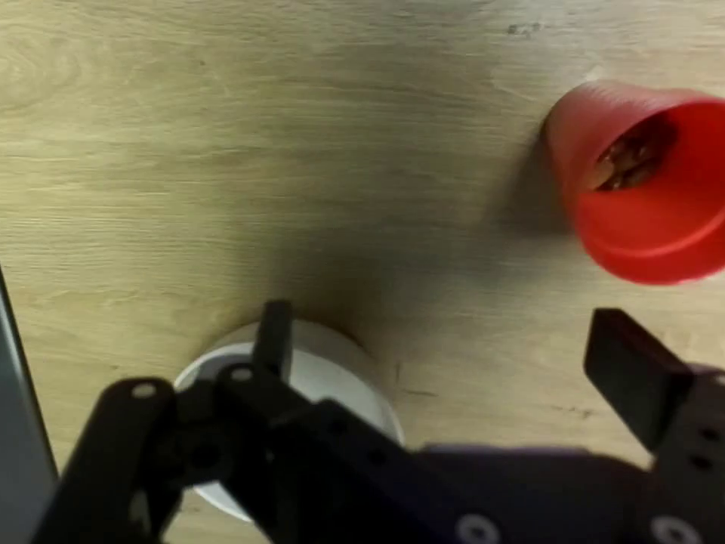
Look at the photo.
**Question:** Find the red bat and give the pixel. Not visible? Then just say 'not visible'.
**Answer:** not visible

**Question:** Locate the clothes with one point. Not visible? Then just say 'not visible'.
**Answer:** not visible

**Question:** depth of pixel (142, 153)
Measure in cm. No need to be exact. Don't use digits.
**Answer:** Thirty-three centimetres

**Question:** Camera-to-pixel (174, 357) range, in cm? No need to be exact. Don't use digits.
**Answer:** Thirty-nine centimetres

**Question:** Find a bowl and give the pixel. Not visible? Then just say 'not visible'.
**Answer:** (340, 381)

